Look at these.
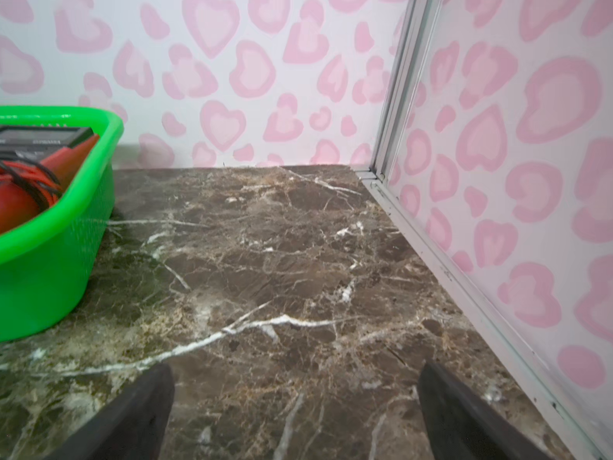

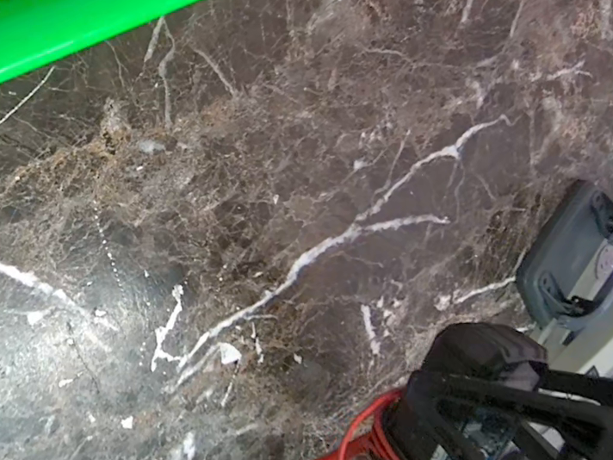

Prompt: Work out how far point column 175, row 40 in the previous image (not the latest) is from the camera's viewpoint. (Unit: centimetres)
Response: It's roughly 35.6cm from the lens.

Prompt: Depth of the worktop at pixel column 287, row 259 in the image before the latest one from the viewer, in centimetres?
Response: Its depth is about 28.0cm.

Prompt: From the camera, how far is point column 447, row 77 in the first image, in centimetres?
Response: 38.4cm, roughly.

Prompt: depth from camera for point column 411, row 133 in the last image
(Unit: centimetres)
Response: About 41.8cm.

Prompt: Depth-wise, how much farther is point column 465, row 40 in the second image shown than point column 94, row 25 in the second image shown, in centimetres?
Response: Something like 28.1cm.

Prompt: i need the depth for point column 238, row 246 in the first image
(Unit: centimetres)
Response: About 28.6cm.

